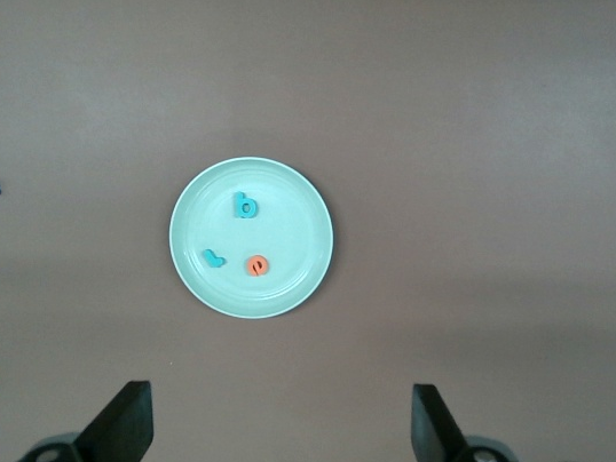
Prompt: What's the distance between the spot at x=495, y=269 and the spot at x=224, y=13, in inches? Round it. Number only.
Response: 18

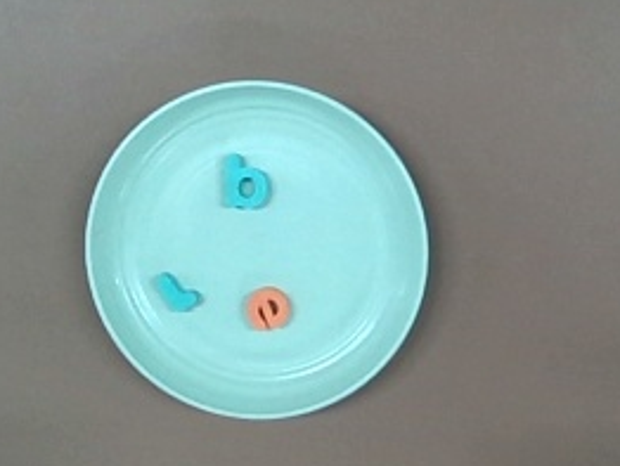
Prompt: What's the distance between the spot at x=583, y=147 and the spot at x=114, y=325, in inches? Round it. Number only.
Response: 12

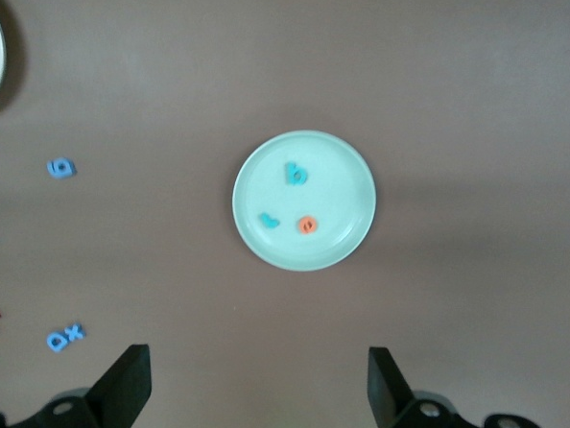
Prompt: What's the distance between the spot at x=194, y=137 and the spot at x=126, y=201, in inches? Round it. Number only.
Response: 6

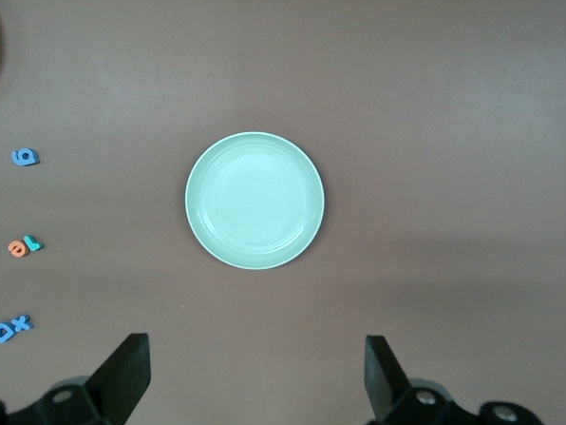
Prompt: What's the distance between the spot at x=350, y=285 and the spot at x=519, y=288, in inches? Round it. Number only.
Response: 10

